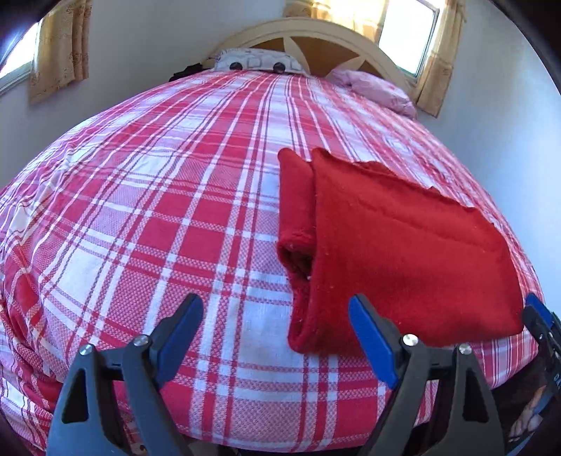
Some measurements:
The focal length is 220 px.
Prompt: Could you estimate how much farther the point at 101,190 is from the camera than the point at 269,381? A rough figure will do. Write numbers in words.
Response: seven centimetres

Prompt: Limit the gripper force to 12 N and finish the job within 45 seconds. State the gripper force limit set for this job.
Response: The gripper force limit is 12 N.

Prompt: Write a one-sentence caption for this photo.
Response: A folded red garment lies on a red and white plaid bedspread in front of a robot's gripper.

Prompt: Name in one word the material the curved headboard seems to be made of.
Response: Wood

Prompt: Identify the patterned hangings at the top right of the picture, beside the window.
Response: Curtains

